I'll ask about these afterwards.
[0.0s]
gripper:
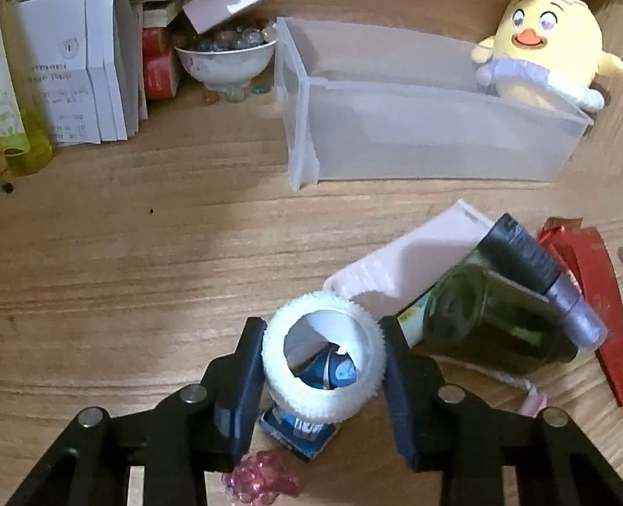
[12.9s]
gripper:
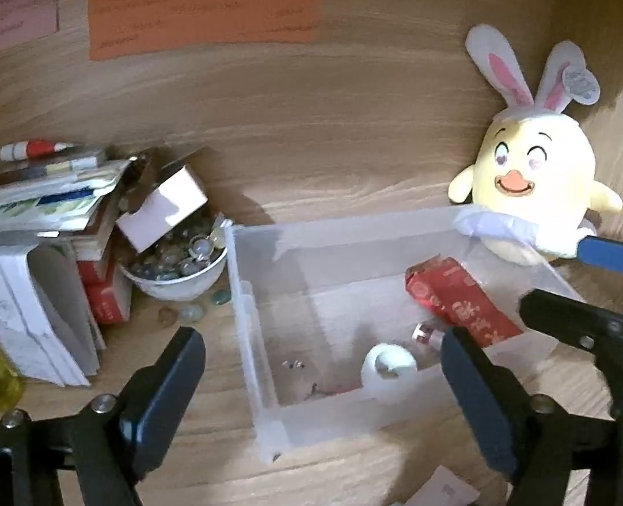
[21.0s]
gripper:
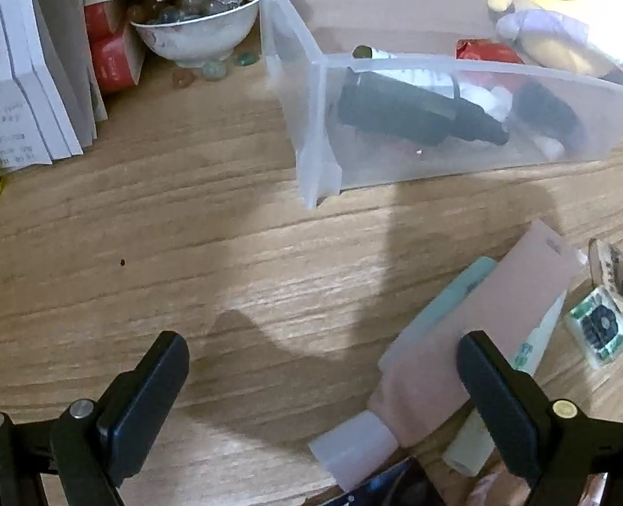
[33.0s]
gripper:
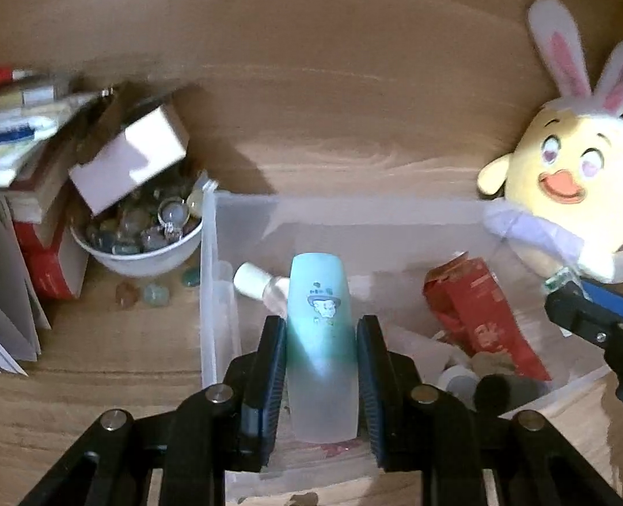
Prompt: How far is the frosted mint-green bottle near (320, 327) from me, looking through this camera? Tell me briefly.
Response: Roughly 5 inches.

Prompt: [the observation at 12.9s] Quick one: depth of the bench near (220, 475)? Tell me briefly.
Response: The depth is 8 inches.

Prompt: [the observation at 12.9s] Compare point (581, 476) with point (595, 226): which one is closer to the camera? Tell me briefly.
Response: Going with point (581, 476).

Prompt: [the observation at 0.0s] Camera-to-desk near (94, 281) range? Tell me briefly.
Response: 7 inches.

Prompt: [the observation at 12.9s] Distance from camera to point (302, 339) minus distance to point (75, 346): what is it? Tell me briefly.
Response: Point (302, 339) sits 3 inches further back.

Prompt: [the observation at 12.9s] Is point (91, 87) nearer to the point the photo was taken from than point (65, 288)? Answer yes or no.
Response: No.

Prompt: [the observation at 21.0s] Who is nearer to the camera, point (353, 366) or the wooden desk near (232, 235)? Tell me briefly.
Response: Point (353, 366) is closer.

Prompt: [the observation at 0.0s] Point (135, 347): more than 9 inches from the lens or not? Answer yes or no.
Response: No.

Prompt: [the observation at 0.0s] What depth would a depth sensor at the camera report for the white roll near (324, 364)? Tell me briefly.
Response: The depth is 5 inches.

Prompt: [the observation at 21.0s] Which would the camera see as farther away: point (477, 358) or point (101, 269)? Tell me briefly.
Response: I'd go with point (101, 269).

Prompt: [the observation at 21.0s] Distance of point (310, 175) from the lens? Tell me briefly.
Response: Somewhere near 6 inches.

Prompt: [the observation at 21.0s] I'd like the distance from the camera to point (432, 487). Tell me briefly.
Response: About 4 inches from the camera.

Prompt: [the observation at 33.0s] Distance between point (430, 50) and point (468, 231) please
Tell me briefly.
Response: 6 inches or so.

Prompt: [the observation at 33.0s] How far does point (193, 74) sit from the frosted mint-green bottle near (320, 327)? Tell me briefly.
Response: It's about 8 inches.

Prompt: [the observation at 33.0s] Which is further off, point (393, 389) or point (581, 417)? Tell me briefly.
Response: The farther one is point (581, 417).

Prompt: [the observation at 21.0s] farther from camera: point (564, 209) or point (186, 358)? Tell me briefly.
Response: It's point (564, 209).

